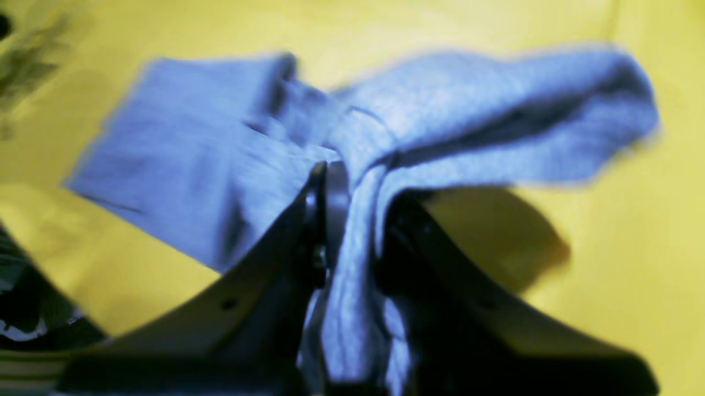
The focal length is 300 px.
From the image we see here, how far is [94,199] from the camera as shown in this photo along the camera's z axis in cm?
31.4

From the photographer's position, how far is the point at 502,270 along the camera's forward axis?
0.249 metres

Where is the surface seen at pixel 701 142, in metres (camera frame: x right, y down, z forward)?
(0.317, -0.051, 0.268)

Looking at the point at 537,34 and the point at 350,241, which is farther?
the point at 537,34

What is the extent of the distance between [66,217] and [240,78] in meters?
0.236

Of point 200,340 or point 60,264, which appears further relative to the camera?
point 60,264

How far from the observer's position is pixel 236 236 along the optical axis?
0.285m

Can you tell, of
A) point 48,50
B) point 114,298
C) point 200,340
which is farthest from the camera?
point 48,50

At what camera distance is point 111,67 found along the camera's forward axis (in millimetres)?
371

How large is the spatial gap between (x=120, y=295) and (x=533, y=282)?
0.374 metres

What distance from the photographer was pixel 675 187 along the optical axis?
26.2cm

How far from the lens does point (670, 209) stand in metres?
0.258

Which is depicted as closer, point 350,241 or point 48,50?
point 350,241

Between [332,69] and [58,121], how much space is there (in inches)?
13.14

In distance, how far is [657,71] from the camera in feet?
0.959

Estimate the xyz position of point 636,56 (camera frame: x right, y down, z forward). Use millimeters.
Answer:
(286, -143, 299)

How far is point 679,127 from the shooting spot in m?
0.274

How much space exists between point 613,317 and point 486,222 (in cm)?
12.4

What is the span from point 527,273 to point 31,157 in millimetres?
539

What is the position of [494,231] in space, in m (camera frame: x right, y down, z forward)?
(0.117, 0.027, 0.249)

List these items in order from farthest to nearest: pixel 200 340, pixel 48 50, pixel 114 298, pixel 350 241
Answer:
1. pixel 48 50
2. pixel 114 298
3. pixel 350 241
4. pixel 200 340

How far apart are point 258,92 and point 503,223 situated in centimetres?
27.2

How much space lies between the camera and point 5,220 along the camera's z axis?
32.3 centimetres
